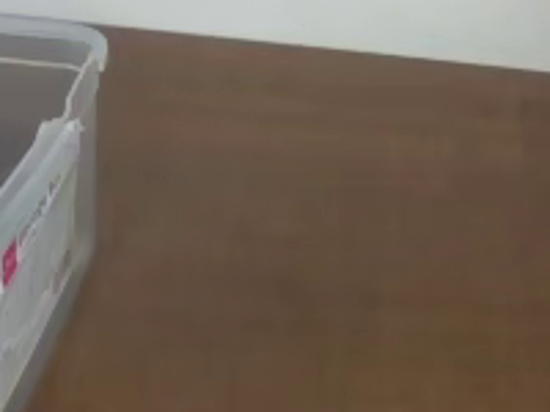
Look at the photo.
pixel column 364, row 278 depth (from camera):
16 in
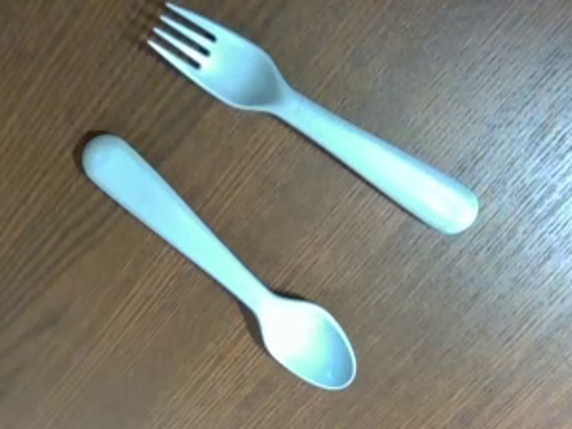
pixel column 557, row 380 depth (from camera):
13 in
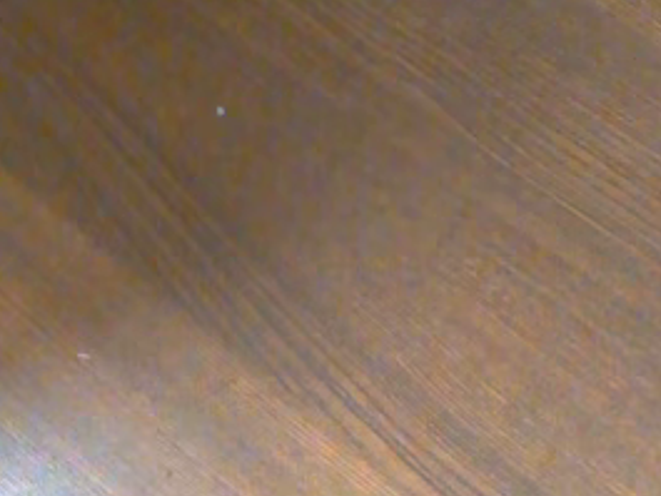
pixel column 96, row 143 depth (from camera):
19 in
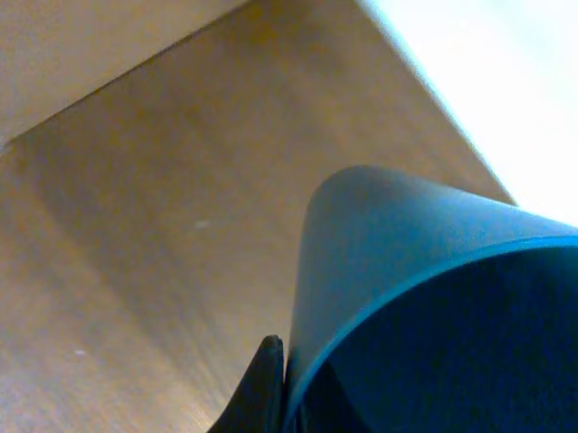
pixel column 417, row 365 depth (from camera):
5 in
